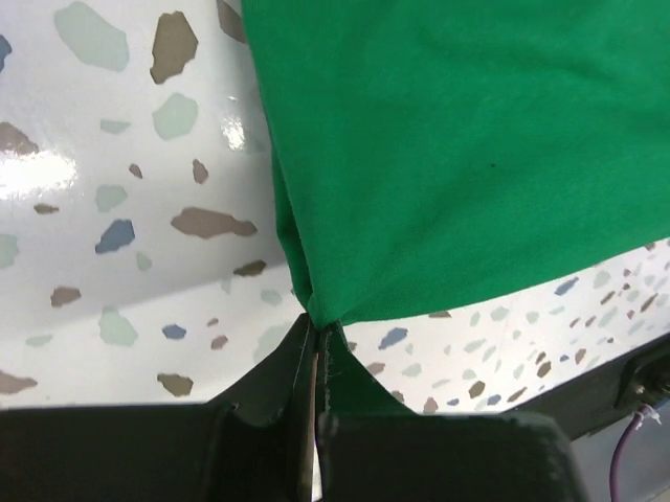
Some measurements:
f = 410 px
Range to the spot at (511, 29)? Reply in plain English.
Seen from the camera, the spot at (511, 29) lies at a depth of 0.143 metres.

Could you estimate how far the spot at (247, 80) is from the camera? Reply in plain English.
The range from the camera to the spot at (247, 80) is 0.132 metres.

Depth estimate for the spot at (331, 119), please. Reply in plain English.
The spot at (331, 119) is at a depth of 0.136 metres.

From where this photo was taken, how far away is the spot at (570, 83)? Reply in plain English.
The camera's distance to the spot at (570, 83) comes out to 0.166 metres.

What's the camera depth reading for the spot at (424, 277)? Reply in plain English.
The photo places the spot at (424, 277) at a depth of 0.163 metres.

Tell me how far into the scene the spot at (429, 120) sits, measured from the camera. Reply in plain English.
In camera coordinates, the spot at (429, 120) has a depth of 0.148 metres.

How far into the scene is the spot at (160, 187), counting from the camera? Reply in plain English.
The spot at (160, 187) sits 0.138 metres from the camera.

